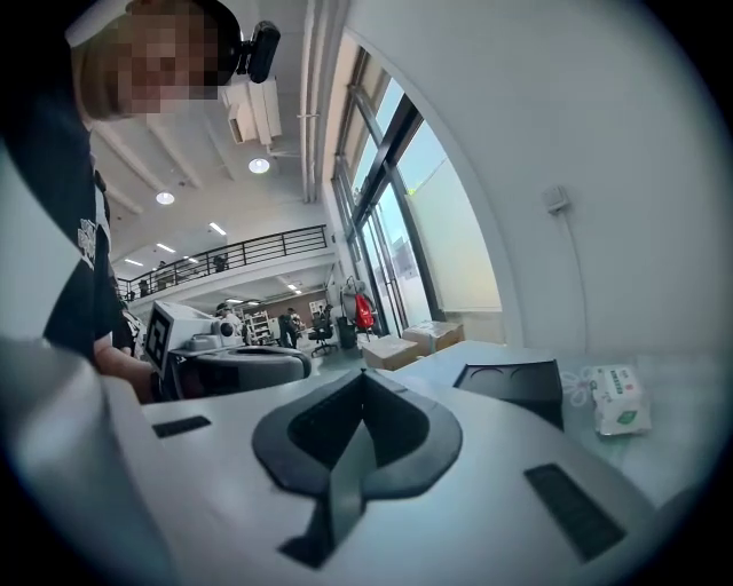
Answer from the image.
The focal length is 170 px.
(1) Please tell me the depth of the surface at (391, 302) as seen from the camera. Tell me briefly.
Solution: It's roughly 261 cm from the lens.
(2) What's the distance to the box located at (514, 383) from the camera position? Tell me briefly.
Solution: About 29 cm.
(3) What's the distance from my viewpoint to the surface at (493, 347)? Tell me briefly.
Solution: Approximately 62 cm.
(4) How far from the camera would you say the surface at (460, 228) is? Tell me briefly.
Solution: About 121 cm from the camera.
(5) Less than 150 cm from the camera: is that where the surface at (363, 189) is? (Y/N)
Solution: N
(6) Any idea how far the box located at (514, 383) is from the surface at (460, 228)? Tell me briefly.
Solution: Somewhere around 121 cm.
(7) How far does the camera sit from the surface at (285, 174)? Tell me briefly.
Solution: I'd say 428 cm.
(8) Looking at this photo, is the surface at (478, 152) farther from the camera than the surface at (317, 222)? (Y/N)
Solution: N
